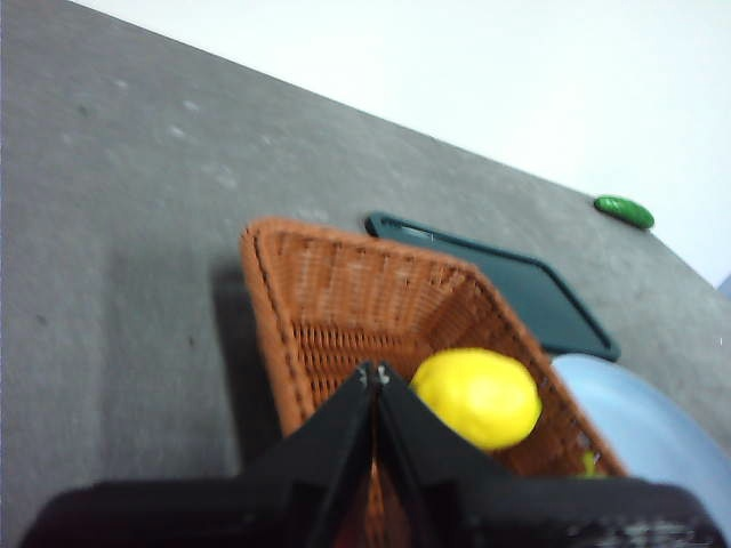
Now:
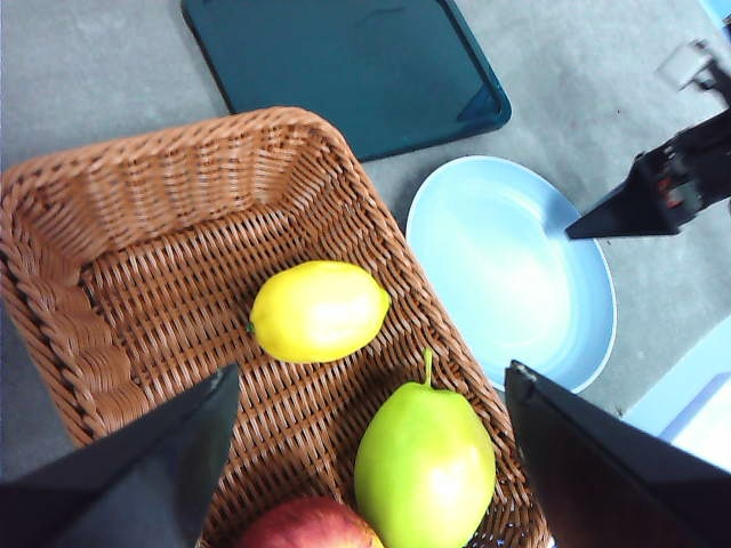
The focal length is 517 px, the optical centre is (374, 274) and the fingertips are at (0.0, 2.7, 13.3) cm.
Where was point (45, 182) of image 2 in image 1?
[284, 229]
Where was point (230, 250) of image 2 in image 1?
[386, 353]
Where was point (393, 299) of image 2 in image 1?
[543, 413]
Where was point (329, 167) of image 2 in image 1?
[480, 304]
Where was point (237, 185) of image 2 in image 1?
[400, 302]
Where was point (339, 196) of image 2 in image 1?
[488, 328]
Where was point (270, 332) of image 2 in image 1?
[433, 386]
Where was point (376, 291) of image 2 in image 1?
[532, 388]
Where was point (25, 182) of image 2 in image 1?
[271, 223]
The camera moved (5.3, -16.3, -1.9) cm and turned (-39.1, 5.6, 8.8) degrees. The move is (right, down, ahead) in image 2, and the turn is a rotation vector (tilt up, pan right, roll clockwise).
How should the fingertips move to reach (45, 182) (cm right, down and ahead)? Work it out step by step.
Match in image 1: (284, 229)
Lens distortion: small
Corrected for the turn = (284, 229) rotated by (39.1, -5.6, -8.8) degrees = (140, -204)
Disparity in y = -204 − 182 = -386 px
Pixels from centre = -204 − 274 = -478 px
Depth = (focal length × move down − pixels from centre × move ahead) / disparity = (517 × (-16.3) − (-478) × (-1.9)) / (-386) = (-8427.1 − 908.2) / (-386) = -9335.3 / (-386) = 24.2 cm
Right of the camera = (x − centre x) × depth / focal length = (45 − 374) × 24.2 / 517 = -15.4 cm
Down from the camera = (y − centre y) × depth / focal length = (182 − 274) × 24.2 / 517 = -4.3 cm
From the fingertips = (right, down, depth) − fingertips = (-15.4, -4.3, 24.2) − (0.0, 2.7, 13.3) = (-15.4, -7.0, 10.9) cm
Would closing now pinch that exact spot? no
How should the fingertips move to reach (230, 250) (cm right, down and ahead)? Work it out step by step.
Match in image 1: (386, 353)
Lens distortion: small
Corrected for the turn = (386, 353) rotated by (39.1, -5.6, -8.8) degrees = (314, -27)
Disparity in y = -27 − 250 = -277 px
Pixels from centre = -27 − 274 = -301 px
Depth = (focal length × move down − pixels from centre × move ahead) / disparity = (517 × (-16.3) − (-301) × (-1.9)) / (-277) = (-8427.1 − 571.9) / (-277) = -8999 / (-277) = 32.5 cm
Right of the camera = (x − centre x) × depth / focal length = (230 − 374) × 32.5 / 517 = -9.1 cm
Down from the camera = (y − centre y) × depth / focal length = (250 − 274) × 32.5 / 517 = -1.5 cm
From the fingertips = (right, down, depth) − fingertips = (-9.1, -1.5, 32.5) − (0.0, 2.7, 13.3) = (-9.1, -4.2, 19.2) cm
Would closing now pinch that exact spot? no
